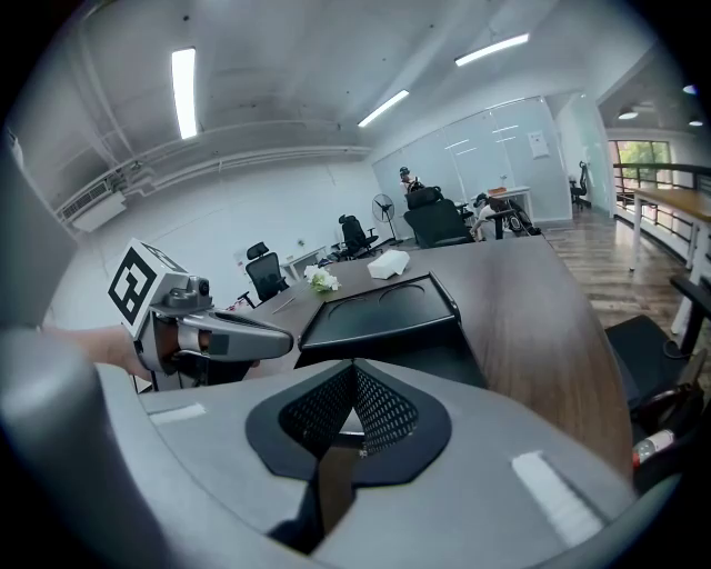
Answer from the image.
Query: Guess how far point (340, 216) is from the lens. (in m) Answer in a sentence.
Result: I'd say 3.77 metres.
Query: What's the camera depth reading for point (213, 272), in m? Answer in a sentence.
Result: I'd say 2.28 metres.
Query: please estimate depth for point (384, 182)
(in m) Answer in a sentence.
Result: I'd say 4.04 metres.
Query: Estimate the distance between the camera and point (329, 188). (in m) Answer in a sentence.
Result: Point (329, 188) sits about 3.57 metres away.
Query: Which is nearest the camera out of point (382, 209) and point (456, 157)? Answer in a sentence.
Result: Point (456, 157) is closer.
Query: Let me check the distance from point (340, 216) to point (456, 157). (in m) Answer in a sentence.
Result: I'd say 2.78 metres.
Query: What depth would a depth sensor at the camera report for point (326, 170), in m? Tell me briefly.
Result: Roughly 3.51 metres from the viewpoint.
